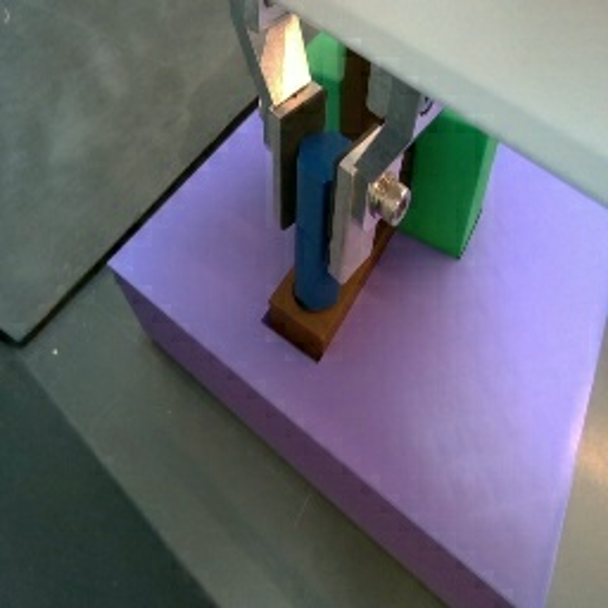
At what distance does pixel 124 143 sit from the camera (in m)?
0.305

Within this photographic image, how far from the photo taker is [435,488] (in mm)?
135

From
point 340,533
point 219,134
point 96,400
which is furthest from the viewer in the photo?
point 219,134

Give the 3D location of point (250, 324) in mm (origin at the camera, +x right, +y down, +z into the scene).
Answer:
(-22, 6, 181)

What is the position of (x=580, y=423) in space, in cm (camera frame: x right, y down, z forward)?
(10.8, 3.4, 14.1)

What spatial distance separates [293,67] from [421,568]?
0.154 m

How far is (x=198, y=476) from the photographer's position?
20.2cm

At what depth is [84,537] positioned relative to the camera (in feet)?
0.625

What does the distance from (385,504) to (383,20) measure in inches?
4.71

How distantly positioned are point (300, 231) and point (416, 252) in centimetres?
7.5

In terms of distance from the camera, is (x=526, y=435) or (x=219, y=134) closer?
(x=526, y=435)

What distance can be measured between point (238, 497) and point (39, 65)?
27.9 cm

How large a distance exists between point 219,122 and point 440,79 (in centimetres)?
32.0

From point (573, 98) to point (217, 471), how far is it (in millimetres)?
193

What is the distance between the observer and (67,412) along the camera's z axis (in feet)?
0.762

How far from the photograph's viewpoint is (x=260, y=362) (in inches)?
6.67

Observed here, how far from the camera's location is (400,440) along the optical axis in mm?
145

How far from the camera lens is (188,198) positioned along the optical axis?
0.763ft

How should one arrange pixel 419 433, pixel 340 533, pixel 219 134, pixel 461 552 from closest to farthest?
1. pixel 461 552
2. pixel 419 433
3. pixel 340 533
4. pixel 219 134

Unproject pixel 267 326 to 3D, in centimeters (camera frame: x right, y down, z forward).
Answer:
(-1.4, 0.7, 17.9)

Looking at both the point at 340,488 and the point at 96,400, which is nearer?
the point at 340,488

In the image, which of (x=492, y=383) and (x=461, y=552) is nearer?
(x=461, y=552)

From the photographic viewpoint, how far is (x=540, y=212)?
193 millimetres
